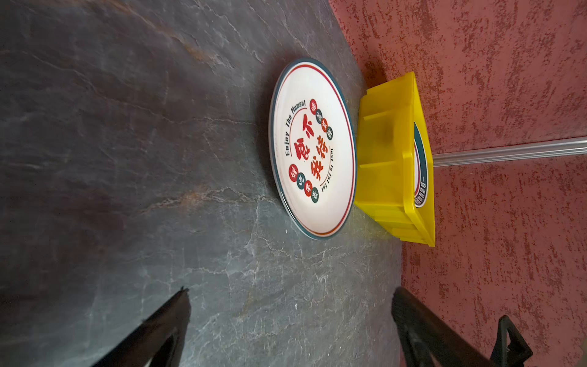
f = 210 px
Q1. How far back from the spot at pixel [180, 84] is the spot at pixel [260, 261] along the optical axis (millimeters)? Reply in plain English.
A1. The additional distance from the camera to the spot at pixel [260, 261], beyond the spot at pixel [180, 84], is 49 millimetres.

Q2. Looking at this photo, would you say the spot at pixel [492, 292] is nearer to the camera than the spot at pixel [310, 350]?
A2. no

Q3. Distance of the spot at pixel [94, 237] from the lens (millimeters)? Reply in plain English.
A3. The distance from the camera to the spot at pixel [94, 237] is 105 millimetres.

